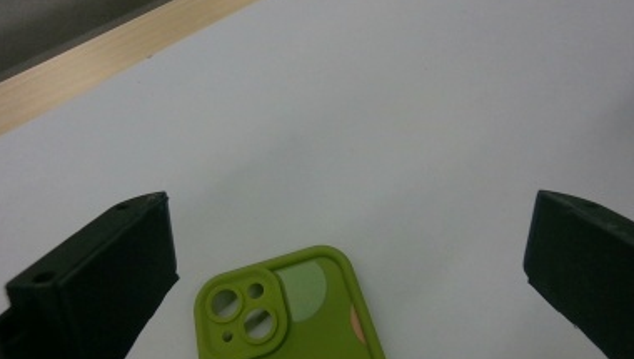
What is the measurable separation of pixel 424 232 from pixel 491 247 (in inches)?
1.35

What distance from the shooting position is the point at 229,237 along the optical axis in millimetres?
197

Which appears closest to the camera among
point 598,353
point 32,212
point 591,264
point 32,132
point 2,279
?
point 591,264

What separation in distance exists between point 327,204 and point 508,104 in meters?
0.143

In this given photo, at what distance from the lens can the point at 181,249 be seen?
0.195 m

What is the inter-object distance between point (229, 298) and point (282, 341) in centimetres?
3.4

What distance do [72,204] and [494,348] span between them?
23.9 centimetres

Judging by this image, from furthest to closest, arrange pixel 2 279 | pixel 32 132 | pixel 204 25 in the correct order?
1. pixel 204 25
2. pixel 32 132
3. pixel 2 279

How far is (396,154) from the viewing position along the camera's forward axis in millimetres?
223

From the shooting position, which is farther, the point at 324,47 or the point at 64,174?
the point at 324,47

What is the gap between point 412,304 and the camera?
0.565ft

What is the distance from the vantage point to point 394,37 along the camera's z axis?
0.944 feet

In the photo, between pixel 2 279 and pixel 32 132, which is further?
pixel 32 132

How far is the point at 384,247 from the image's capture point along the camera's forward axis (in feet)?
0.621

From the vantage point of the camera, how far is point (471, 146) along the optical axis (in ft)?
0.735

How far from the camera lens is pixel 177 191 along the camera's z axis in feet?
0.709

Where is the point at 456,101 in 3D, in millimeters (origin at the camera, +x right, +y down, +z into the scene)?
(95, -54, 245)

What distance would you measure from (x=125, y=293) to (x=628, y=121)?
29.0 centimetres

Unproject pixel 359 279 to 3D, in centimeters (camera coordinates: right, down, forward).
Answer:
(2.1, 5.0, 18.0)

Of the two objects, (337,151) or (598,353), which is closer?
(598,353)

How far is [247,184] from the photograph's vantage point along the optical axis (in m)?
0.216

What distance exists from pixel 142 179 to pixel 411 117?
6.90 inches

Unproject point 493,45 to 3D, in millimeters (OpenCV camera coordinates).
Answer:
(135, -103, 275)
